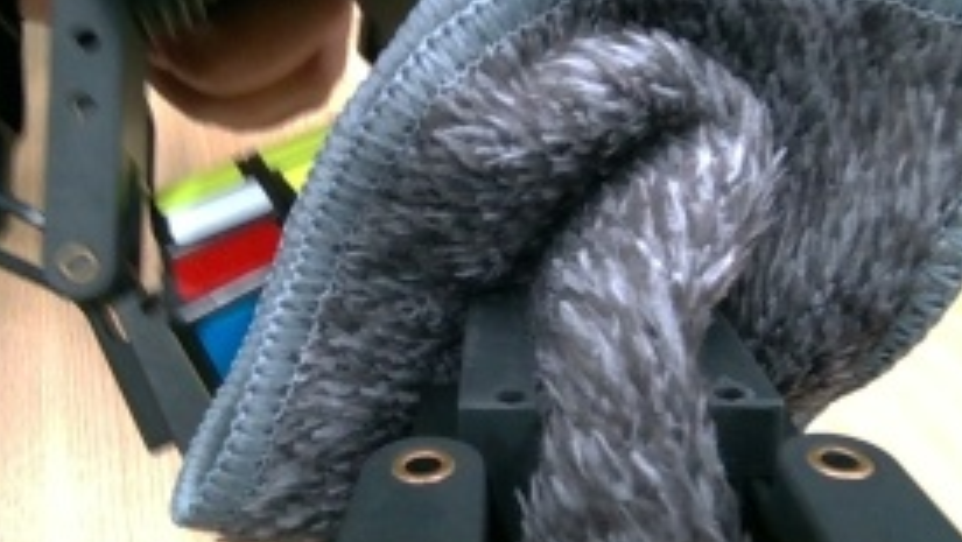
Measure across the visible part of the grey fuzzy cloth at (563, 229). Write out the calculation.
Actual size: about 6.7 cm
Edge pixels: (342, 121), (869, 380)
Size in the image = sqrt((869 - 342)^2 + (380 - 121)^2) = 587 px
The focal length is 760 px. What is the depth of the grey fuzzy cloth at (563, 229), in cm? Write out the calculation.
Distance from the camera = focal length * actual size / size in the image = 760 * 6.7 / 587 = 8.7 cm
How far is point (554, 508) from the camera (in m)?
0.07
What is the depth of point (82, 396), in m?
0.22
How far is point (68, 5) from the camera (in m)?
0.11
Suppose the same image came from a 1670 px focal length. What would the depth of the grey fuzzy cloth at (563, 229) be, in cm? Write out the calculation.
Distance from the camera = focal length * actual size / size in the image = 1670 * 6.7 / 587 = 19.1 cm
